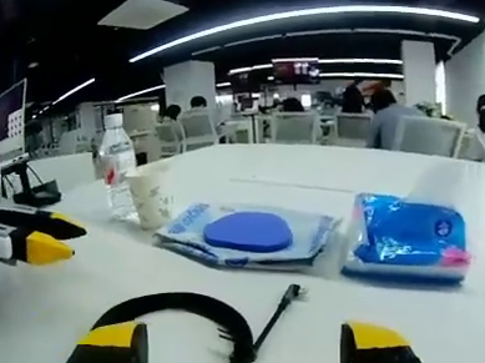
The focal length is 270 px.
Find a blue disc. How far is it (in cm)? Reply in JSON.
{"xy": [252, 232], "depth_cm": 31.4}
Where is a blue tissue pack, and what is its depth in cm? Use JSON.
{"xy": [402, 238], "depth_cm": 21.7}
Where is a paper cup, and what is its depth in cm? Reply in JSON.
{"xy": [152, 197], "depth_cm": 36.2}
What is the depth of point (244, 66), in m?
5.391
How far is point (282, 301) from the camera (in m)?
0.209
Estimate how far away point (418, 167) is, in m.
0.654
